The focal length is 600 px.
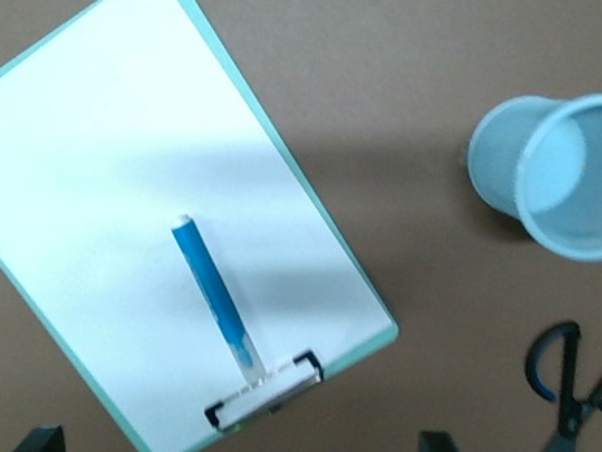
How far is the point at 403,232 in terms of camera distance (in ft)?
1.413

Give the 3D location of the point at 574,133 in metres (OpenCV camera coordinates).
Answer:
(0.183, -0.062, 0.403)

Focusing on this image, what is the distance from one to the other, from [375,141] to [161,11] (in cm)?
16.8

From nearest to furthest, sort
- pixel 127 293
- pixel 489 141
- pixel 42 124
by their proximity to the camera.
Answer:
pixel 489 141 < pixel 42 124 < pixel 127 293

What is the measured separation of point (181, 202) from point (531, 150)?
0.758ft

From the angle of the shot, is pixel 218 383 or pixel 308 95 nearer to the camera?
pixel 308 95

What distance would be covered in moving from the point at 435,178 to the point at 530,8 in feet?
0.418

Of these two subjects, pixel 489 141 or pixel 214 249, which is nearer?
pixel 489 141

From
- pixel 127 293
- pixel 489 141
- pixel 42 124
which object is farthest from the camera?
pixel 127 293

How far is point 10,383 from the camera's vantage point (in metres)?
0.451

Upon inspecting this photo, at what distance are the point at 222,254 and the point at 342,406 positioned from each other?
0.150m

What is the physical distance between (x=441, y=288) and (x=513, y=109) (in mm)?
136

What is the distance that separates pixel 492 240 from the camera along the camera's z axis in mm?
432

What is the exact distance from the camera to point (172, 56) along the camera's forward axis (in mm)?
401

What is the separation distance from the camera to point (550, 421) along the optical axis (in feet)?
1.518

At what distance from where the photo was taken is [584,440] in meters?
0.466

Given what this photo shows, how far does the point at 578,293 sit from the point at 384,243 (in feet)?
0.486

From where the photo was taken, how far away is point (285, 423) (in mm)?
461

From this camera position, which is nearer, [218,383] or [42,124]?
[42,124]

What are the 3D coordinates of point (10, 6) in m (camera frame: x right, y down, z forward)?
(-0.195, -0.147, 0.394)

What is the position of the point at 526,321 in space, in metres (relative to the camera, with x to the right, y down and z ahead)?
(0.167, 0.071, 0.445)

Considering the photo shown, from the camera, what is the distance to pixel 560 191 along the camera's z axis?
0.417 metres

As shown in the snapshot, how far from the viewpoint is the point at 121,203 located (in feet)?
1.381
